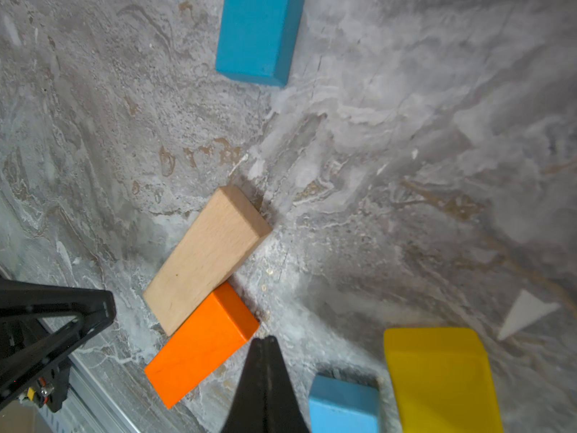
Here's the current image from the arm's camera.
> Distance of the point at x=0, y=205 from the lens, in millimetres? A rough figure will do. Tell me briefly.
From the lens, the point at x=0, y=205 is about 227 mm away.
> Distance of the point at x=93, y=252 from the lens, in millimetres? A rough figure will do. Tell me briefly.
From the lens, the point at x=93, y=252 is about 177 mm away.
> Distance of the point at x=130, y=309 from the lens, in millimetres? A rough figure will do. Tell me briefly.
From the lens, the point at x=130, y=309 is about 170 mm away.
> Distance of the point at x=524, y=44 from the lens, in millimetres? A rough figure will do. Tell me briefly.
From the lens, the point at x=524, y=44 is about 79 mm away.
